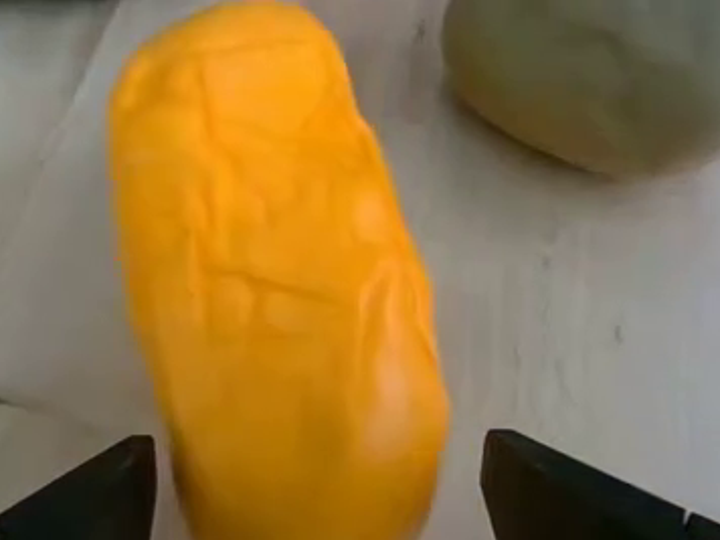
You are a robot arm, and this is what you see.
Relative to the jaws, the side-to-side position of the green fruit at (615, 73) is 5.8 cm right.
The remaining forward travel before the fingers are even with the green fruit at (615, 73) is 4.6 cm.
